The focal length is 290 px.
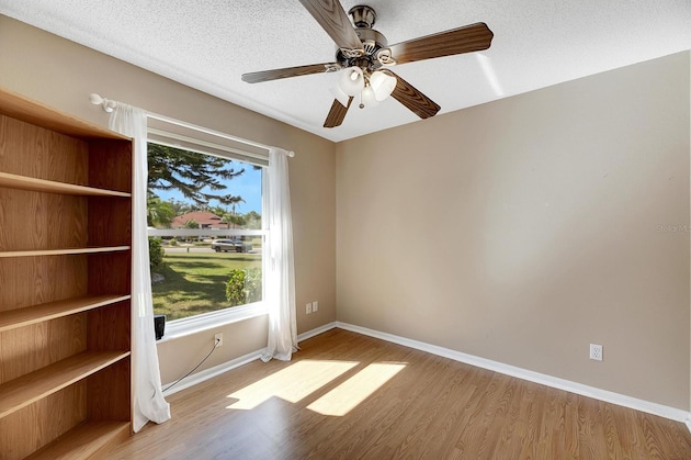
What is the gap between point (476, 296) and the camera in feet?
9.28

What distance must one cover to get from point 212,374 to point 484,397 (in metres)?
2.29

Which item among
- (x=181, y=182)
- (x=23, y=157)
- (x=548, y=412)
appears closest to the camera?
(x=23, y=157)

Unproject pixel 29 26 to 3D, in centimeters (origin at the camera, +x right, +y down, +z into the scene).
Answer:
(-187, -120, 170)

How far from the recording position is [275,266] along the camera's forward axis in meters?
3.00

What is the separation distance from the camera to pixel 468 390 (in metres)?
2.41

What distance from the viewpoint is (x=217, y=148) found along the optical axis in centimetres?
266

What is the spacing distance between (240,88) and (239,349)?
2408mm

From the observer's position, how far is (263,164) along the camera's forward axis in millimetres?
3041

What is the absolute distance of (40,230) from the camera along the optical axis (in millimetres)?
1652

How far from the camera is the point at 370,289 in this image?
3.64 meters

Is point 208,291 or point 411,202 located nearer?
point 208,291

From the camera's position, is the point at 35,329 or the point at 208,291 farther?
the point at 208,291

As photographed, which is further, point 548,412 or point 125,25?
point 548,412

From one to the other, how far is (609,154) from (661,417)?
1890 mm

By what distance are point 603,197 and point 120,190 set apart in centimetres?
346

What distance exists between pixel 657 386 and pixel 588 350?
0.40 metres

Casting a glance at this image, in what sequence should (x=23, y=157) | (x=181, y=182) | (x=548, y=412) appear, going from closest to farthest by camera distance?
(x=23, y=157) → (x=548, y=412) → (x=181, y=182)

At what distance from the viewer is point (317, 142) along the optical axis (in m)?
3.68

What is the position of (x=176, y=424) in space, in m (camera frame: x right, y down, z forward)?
(-1.15, 1.31, 1.97)

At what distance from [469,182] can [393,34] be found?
5.24ft

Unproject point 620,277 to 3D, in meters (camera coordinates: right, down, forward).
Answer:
(2.04, 0.35, 2.18)

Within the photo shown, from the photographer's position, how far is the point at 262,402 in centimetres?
223
